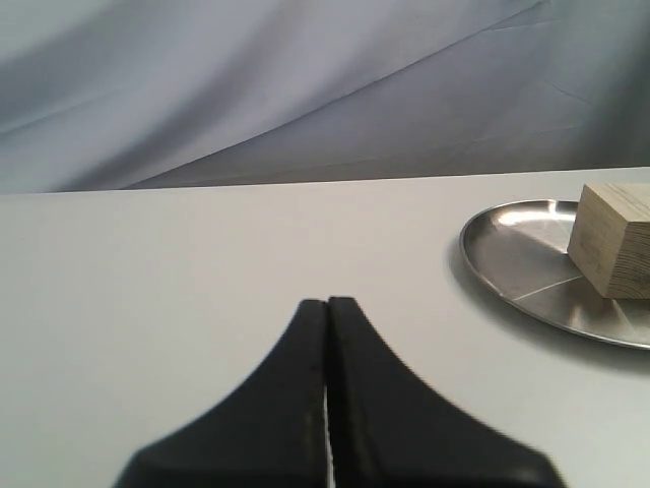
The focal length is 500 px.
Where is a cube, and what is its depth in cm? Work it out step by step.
Position in the image: (607, 249)
Edge pixels: (608, 184), (608, 297)
Size in the image = 297 - 184 = 113 px
Physical size ≈ 10.5 cm
Distance from the camera = focal length · physical size / size in the image = 500 · 10.5 / 113 = 46.5 cm
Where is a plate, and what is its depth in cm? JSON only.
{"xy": [513, 244], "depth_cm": 53.2}
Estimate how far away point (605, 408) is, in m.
0.343
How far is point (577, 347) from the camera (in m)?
0.397
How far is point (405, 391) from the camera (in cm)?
7.4
